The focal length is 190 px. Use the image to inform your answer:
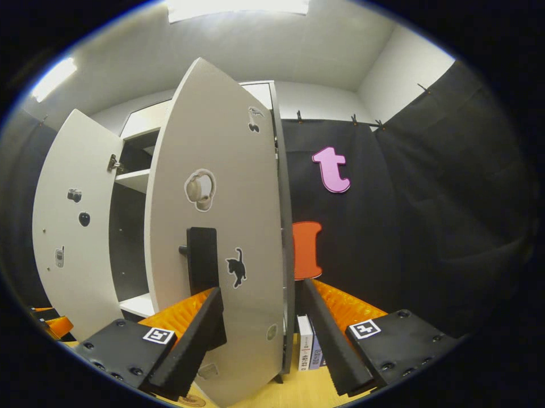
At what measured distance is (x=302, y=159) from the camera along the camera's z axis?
2.930 feet

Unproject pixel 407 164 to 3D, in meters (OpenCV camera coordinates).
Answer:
(0.755, -0.250, 0.783)

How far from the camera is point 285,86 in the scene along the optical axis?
1519 mm

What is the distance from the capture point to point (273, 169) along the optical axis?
1.170 ft

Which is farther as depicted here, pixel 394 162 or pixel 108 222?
pixel 394 162

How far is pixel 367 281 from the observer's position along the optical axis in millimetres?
732

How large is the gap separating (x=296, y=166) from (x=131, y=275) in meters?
0.89

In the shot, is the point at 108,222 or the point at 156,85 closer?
the point at 108,222

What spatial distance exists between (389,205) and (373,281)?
1.478ft

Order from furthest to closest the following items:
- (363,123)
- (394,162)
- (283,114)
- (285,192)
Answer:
(283,114) > (363,123) > (394,162) > (285,192)

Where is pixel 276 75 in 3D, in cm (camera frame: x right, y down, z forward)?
(8.8, -157.6, 149.5)

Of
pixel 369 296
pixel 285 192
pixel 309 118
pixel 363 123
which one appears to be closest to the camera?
pixel 285 192

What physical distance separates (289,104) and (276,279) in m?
1.65

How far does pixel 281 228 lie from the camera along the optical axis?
33.7 cm

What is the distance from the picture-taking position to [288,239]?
32.6cm

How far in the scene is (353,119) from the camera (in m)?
1.01

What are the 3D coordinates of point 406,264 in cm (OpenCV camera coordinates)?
(71.3, 34.6, 70.8)

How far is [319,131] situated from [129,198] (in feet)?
3.32

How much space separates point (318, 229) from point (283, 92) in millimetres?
1560

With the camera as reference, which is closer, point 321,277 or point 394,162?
point 321,277

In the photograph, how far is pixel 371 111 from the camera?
1.46m

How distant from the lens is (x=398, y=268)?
734 mm

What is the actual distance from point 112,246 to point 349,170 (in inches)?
42.65
